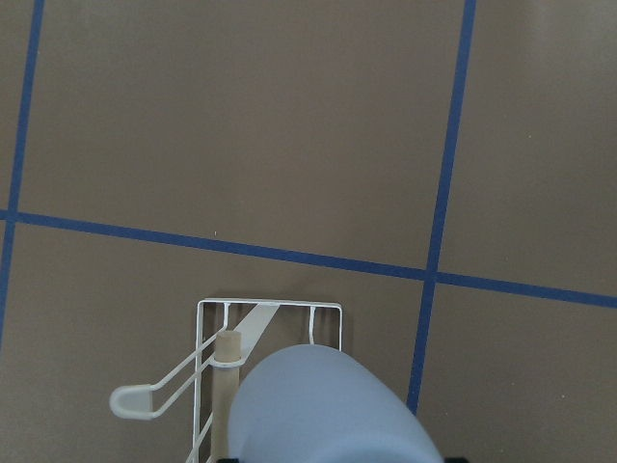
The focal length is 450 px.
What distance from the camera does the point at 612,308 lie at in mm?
390

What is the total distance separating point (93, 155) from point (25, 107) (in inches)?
3.31

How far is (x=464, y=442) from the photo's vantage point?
0.402 meters

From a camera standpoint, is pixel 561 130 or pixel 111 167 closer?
pixel 561 130

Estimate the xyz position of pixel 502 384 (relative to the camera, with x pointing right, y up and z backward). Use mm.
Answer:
(173, -135, -399)

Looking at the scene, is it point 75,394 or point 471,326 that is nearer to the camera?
point 471,326

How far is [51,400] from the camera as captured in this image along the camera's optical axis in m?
0.432

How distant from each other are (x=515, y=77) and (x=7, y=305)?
520 millimetres

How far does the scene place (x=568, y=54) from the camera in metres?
0.388

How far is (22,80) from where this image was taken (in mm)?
429

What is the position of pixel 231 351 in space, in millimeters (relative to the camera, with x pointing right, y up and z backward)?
(-41, -63, -240)

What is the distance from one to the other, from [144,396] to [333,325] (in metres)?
0.189

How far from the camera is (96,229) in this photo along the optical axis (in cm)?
42.6

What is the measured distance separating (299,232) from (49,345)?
10.47 inches

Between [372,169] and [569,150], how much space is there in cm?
17.1

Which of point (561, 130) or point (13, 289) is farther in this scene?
point (13, 289)

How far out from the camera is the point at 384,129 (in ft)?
1.321

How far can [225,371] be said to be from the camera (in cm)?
24.0

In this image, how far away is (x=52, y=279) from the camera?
430mm

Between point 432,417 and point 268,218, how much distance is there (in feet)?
0.766

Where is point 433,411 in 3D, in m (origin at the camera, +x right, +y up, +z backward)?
(0.113, -0.161, -0.404)
